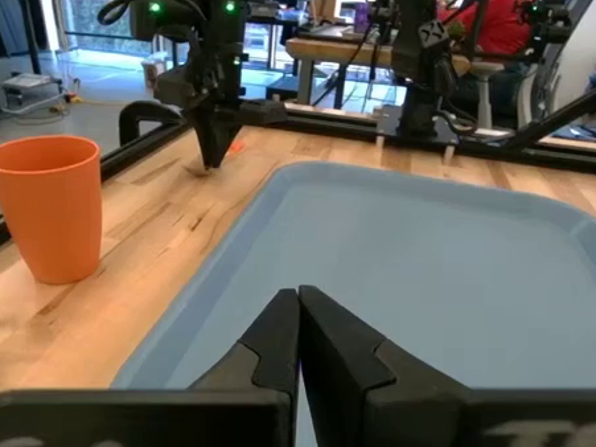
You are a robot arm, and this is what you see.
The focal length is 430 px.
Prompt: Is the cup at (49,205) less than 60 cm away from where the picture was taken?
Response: Yep.

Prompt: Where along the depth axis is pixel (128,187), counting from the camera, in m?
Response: 0.50 m.

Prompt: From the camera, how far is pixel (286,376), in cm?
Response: About 6 cm.

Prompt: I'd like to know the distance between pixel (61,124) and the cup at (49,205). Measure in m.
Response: About 3.68 m apart.

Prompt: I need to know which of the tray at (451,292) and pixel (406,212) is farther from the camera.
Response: Pixel (406,212) sits farther back.

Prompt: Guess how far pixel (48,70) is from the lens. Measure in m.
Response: Close to 4.50 m.

